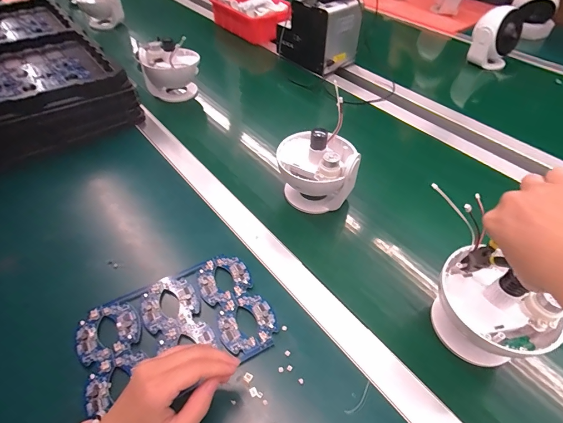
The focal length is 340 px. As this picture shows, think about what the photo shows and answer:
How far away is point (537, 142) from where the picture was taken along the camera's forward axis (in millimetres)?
959

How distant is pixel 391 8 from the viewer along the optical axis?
130.6 centimetres

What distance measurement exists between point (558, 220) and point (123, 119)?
2.242ft

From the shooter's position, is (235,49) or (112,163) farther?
(235,49)

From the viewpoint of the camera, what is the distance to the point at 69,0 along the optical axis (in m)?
1.503

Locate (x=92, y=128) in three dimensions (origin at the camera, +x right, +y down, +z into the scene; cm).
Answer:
(-34.9, -15.3, 61.9)

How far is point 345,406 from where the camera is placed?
33.0 cm

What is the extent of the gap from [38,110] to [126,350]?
0.429 metres

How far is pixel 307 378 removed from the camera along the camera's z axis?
1.143 feet

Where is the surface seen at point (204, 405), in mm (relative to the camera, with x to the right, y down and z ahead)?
(-64, 162, 280)

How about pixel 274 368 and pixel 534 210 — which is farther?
pixel 274 368

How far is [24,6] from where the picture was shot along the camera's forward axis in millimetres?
906

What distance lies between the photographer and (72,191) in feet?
2.273

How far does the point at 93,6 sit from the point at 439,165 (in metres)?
1.187

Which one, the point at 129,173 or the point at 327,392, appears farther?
the point at 129,173

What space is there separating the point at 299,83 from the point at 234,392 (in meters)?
0.725

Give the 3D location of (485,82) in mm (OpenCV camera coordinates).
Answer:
(576, -363, 946)

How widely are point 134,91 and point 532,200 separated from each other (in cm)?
65.2

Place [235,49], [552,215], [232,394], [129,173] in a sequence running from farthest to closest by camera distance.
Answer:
[235,49], [129,173], [232,394], [552,215]

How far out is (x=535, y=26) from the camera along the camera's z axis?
3.567 feet

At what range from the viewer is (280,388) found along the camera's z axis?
1.122 feet

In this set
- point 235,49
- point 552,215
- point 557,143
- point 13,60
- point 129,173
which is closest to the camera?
point 552,215

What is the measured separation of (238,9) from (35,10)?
570 mm
